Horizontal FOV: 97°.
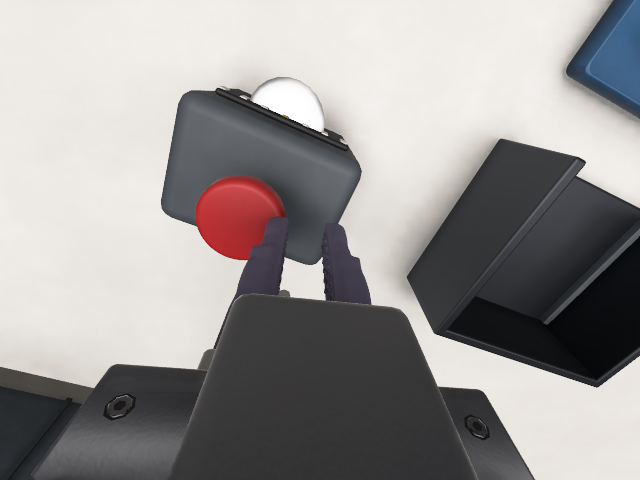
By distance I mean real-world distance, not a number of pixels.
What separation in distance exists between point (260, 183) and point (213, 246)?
48 millimetres

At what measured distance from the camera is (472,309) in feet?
1.242

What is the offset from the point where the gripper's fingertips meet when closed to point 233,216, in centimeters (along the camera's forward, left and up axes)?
(-0.6, 4.1, 0.9)

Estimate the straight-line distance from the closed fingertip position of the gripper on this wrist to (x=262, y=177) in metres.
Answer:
0.068

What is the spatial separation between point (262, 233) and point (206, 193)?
3.8 cm

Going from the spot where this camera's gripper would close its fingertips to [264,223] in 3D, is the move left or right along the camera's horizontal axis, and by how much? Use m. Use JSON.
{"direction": "left", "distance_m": 0.024}

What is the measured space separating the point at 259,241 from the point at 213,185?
40mm

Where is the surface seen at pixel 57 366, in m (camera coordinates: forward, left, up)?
(0.487, 0.448, -0.216)

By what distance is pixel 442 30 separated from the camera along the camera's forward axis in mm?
277

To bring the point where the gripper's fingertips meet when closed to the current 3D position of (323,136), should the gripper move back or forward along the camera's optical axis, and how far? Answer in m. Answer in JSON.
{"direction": "forward", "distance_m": 0.058}

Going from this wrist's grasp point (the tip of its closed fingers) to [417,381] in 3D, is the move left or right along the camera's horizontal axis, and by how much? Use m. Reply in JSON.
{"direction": "right", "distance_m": 0.022}

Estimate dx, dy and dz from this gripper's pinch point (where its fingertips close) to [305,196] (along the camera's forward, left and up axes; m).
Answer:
(0.049, 0.003, 0.029)

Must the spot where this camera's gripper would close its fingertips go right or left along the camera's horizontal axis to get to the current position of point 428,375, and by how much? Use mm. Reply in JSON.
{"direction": "right", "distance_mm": 24}

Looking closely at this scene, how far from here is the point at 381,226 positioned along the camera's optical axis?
372 mm

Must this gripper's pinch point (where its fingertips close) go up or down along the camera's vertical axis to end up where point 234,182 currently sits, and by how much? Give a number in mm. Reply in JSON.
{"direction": "up", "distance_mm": 27}

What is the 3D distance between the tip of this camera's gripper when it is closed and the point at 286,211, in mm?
60

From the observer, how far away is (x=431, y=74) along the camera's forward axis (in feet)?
0.964

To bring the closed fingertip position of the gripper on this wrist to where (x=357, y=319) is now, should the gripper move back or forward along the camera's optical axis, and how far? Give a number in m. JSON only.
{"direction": "back", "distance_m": 0.121}

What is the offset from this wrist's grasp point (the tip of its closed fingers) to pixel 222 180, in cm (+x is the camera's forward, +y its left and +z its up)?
(-1.2, 4.5, 2.8)

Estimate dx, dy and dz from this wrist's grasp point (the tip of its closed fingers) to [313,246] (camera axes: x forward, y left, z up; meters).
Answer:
(0.069, -0.003, -0.010)
